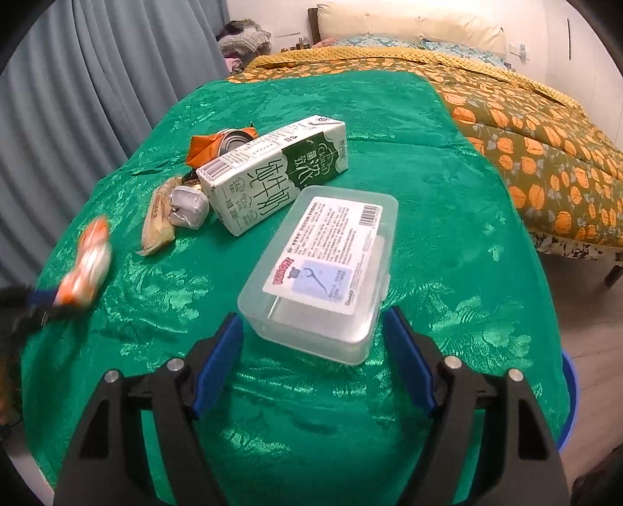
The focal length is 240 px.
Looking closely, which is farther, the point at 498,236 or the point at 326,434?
the point at 498,236

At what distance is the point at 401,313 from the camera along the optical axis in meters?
0.100

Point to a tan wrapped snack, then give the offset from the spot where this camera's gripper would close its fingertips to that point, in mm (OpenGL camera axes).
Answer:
(158,220), offset (-127, 67, -38)

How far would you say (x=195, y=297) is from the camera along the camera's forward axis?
0.140 metres

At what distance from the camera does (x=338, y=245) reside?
0.359ft

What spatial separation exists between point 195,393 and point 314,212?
10.1 centimetres

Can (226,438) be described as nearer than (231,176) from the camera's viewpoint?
Yes

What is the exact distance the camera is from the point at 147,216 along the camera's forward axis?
17.1 centimetres

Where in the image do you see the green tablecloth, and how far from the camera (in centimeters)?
[428, 175], 18.2 centimeters

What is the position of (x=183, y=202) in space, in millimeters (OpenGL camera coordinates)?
(-101, 43, -167)

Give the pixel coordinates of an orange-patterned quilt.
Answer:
[526,129]

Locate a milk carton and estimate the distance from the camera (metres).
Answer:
[273,171], 0.157 metres

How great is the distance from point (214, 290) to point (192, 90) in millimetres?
1768

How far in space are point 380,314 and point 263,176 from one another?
4.47 inches

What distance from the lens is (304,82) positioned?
446 millimetres

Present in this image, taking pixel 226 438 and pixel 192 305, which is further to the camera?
pixel 192 305

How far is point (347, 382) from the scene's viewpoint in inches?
3.83

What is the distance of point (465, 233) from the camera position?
0.137 m

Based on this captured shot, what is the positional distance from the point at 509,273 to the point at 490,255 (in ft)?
0.059

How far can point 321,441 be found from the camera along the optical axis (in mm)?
81

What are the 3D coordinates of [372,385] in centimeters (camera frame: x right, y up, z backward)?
(2.7, -5.7, -9.4)

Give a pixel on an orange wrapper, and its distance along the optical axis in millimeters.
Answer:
(203, 146), 185 millimeters

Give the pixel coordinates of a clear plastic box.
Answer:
(323, 269)
